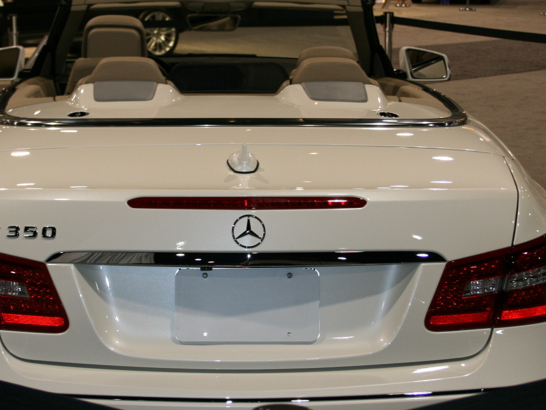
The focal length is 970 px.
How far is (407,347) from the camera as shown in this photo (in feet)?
7.14

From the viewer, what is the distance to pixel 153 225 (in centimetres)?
211

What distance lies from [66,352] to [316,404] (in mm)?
552

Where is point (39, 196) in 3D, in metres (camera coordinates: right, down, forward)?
(-0.52, -0.02, 2.14)

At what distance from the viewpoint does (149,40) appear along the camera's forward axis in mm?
12265

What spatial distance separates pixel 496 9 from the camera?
22619mm

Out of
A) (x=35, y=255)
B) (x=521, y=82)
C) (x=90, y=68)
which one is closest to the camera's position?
(x=35, y=255)

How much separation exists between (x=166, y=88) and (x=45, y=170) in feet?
2.45

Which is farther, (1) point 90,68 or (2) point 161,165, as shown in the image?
(1) point 90,68

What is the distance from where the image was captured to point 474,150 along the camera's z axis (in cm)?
246

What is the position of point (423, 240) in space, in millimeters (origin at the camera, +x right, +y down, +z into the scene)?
(329, 78, 2156)

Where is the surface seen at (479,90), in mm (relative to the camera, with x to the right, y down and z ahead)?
(2279, -1265, 10865)

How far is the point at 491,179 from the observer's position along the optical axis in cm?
229

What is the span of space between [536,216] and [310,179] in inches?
21.2

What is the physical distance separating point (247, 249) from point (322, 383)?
329 millimetres

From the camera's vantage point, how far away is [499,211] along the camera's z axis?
223 cm

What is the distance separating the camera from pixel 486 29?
6498mm

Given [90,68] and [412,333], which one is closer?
[412,333]

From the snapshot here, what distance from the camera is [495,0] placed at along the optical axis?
25.7 metres

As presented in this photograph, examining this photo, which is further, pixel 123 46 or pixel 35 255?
pixel 123 46

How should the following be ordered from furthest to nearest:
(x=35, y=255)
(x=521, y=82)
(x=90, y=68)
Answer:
(x=521, y=82) > (x=90, y=68) > (x=35, y=255)

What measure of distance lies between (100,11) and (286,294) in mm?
2285

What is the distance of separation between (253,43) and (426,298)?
1414 centimetres
